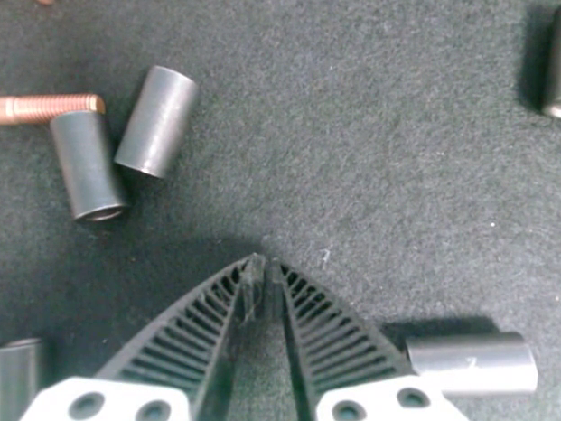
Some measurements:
What distance separates pixel (302,26) from pixel (546,147)?
1) 5.9 inches
2) 3.6 inches
3) 2.3 inches
4) 9.5 inches
Answer: 2) 3.6 inches
Quick check: how far is pixel (545,83) from pixel (358,275)?
1) 3.5 inches
2) 6.7 inches
3) 1.8 inches
4) 1.0 inches
Answer: 1) 3.5 inches
how about pixel (302,26), is it farther than 10 inches from the camera
1) Yes
2) No
Answer: 2) No
